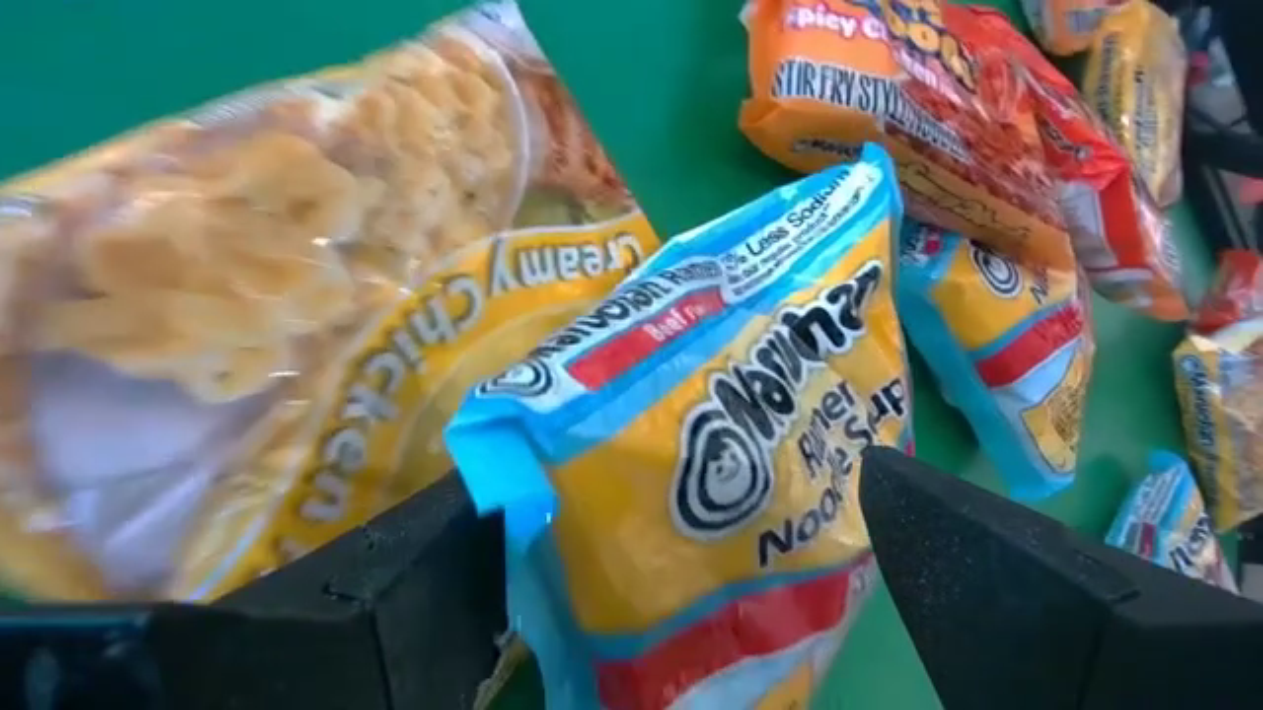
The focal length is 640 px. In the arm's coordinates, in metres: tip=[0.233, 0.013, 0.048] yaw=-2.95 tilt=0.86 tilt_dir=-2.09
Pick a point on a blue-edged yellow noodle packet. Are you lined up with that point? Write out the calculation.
Blue-edged yellow noodle packet: pixel (731, 454)
Spot straight below the gripper: (696, 472)
Gap right in the image ~ -0.005 m (measured in the arm's xy plane; from this camera angle, the point appears right of the landing spot)
Gap up in the image ~ 0.001 m
Image right, in the arm's axes = (cos(yaw), sin(yaw)) = (cos(-2.95), sin(-2.95)) = (-0.982, -0.190)
Image up, in the arm's axes = (-sin(yaw), cos(yaw)) = (0.190, -0.982)
Move = gap right * image right + gap up * image up = -0.005 * (-0.982, -0.190) + 0.001 * (0.190, -0.982) = (0.005, 0.000) m
Goal = tip + move = (0.233, 0.013) + (0.005, 0.000) = (0.238, 0.013) m
Distance to move = sqrt(0.005**2 + 0.000**2) = 0.005 m
Lined up (within 0.02 m)? 0.005 < 0.02, so yes
